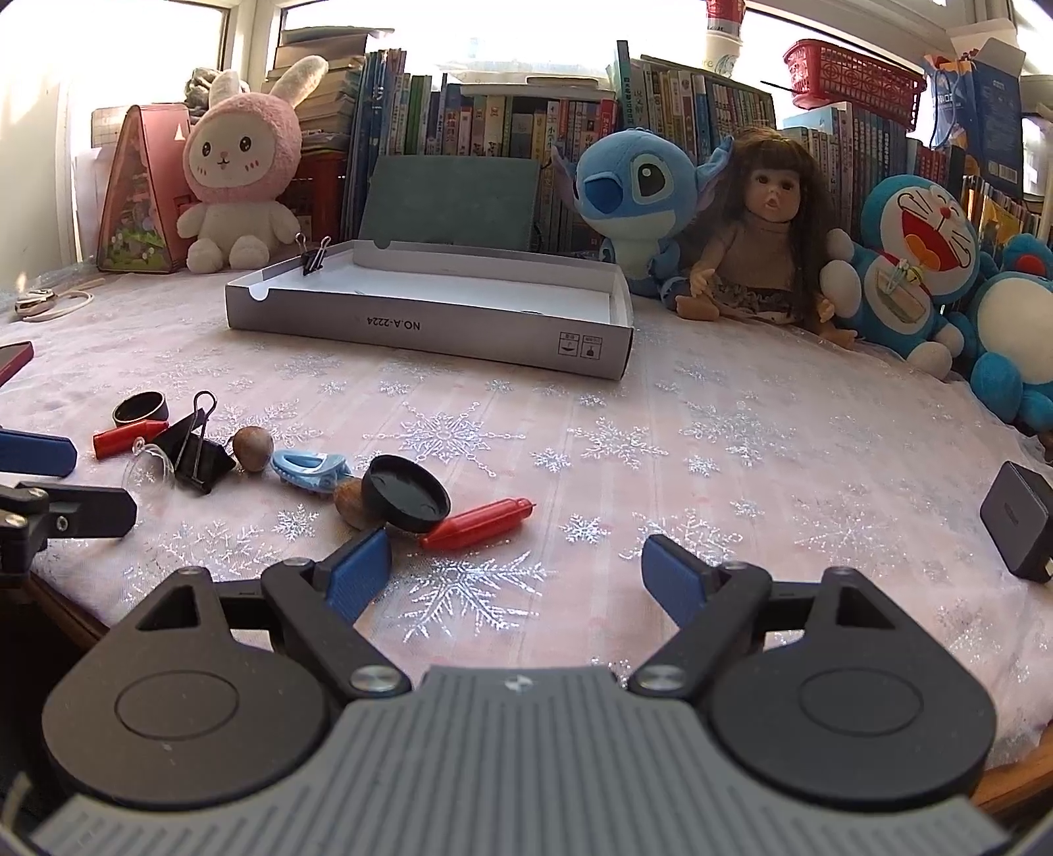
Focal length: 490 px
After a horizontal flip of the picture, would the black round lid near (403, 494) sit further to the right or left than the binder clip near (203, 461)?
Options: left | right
left
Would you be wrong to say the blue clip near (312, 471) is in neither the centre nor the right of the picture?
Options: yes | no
no
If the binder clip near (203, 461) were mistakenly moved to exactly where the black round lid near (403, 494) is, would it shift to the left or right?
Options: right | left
right
